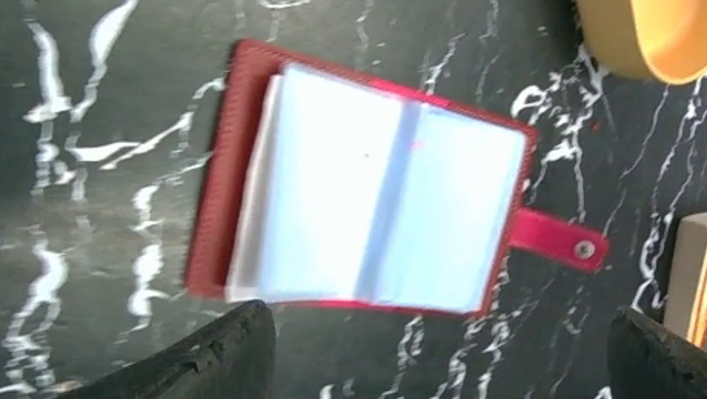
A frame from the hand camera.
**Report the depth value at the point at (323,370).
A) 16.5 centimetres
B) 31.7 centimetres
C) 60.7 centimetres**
B

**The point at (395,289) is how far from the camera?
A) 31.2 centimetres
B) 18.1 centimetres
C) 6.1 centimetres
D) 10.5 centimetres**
A

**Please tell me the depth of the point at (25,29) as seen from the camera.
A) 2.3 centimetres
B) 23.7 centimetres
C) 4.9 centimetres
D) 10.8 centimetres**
B

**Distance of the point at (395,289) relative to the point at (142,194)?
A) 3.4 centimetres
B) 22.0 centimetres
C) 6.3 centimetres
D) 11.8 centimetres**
D

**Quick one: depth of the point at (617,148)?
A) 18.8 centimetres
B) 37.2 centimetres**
B

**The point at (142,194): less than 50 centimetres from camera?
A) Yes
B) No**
A

